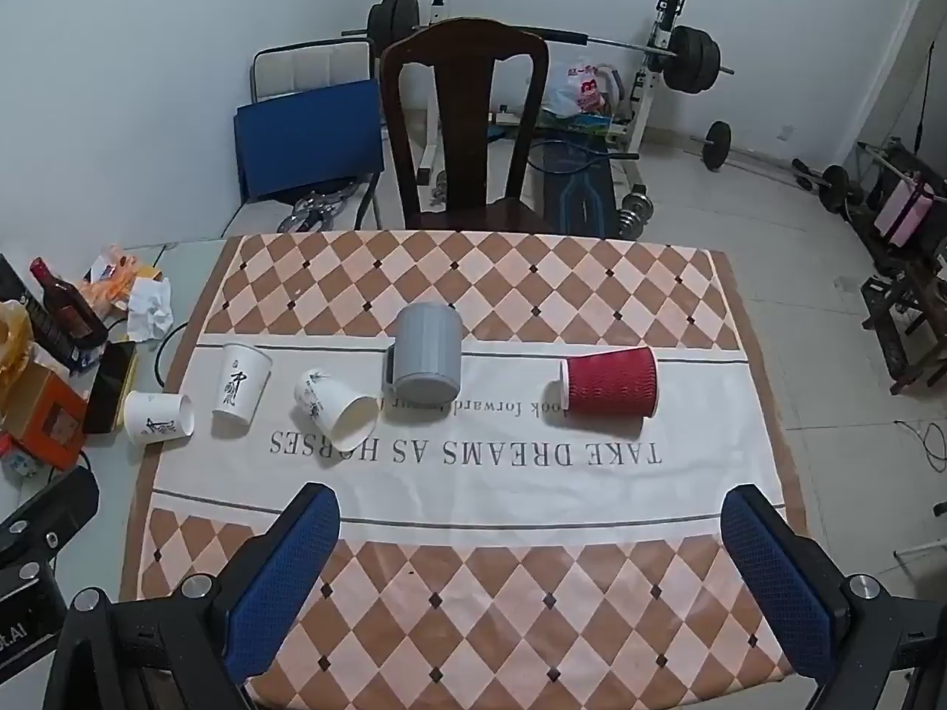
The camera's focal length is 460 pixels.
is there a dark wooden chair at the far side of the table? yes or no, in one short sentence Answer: yes, there's a dark wooden chair on the far side of the table.
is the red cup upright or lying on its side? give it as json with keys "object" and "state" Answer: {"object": "red cup", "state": "lying on its side"}
How wide is the red ribbed paper cup at (612, 384) from the gripper's point of view? Round it. Say it as you would aloud. Answer: eight centimetres
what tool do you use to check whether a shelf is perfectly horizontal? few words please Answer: a spirit level
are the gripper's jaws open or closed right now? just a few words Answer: open, jaws wide apart
